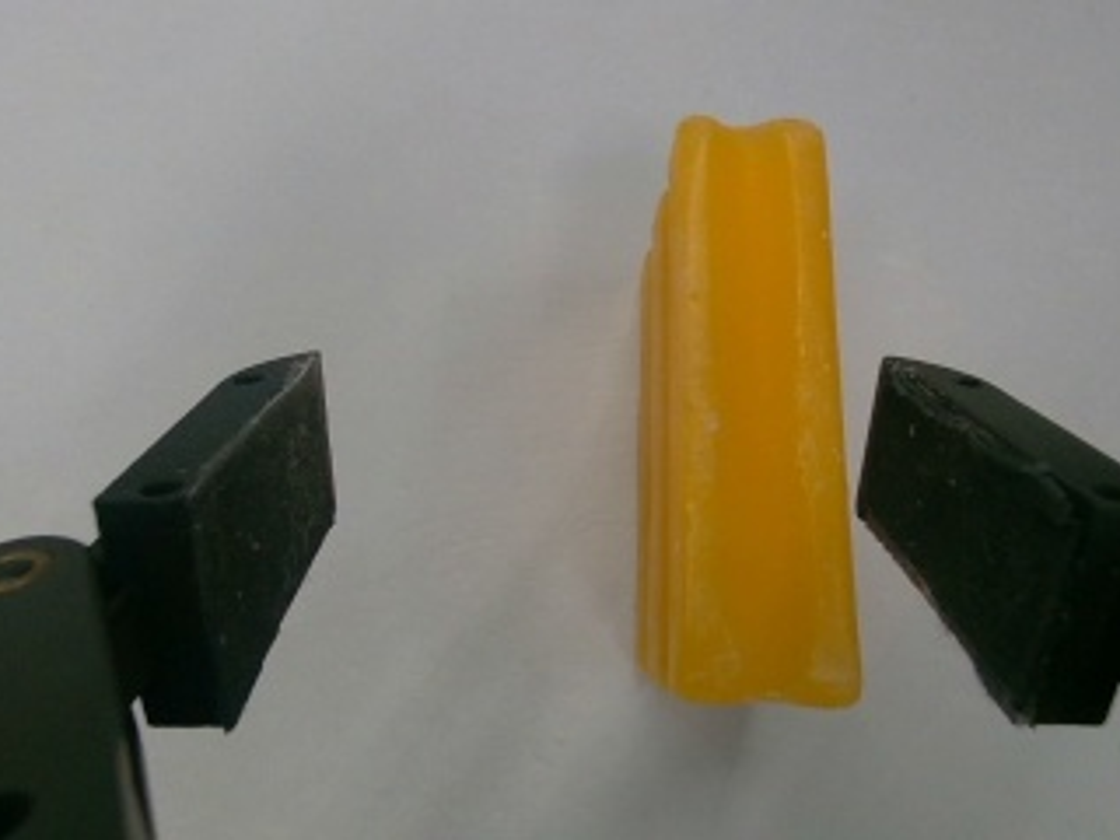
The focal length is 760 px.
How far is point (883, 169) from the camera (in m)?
0.216
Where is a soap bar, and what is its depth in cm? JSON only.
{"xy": [747, 624], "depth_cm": 12.0}
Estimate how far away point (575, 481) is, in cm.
19.9
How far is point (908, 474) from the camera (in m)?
0.095
